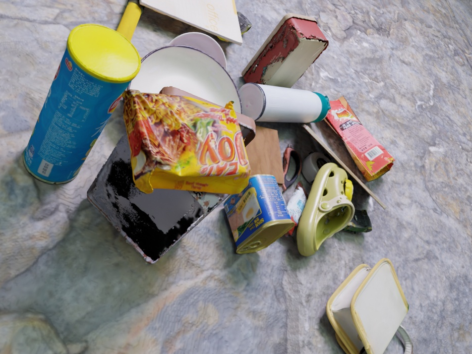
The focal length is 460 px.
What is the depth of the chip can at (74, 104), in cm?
52.4
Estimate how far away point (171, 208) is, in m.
0.522
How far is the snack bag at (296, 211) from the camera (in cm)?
77.9
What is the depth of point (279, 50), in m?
0.837
